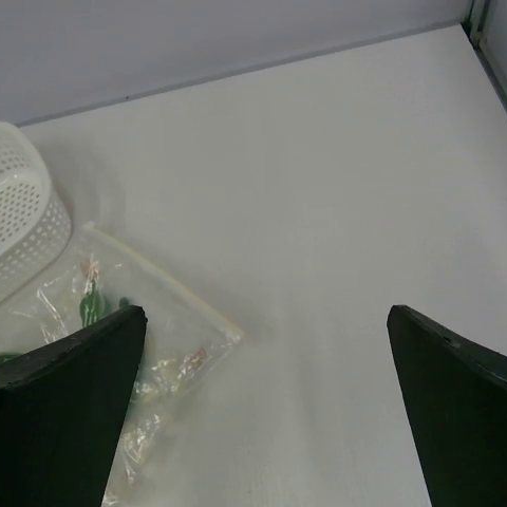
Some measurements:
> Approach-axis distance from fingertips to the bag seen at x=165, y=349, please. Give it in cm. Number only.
13.7
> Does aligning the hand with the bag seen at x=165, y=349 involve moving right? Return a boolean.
False
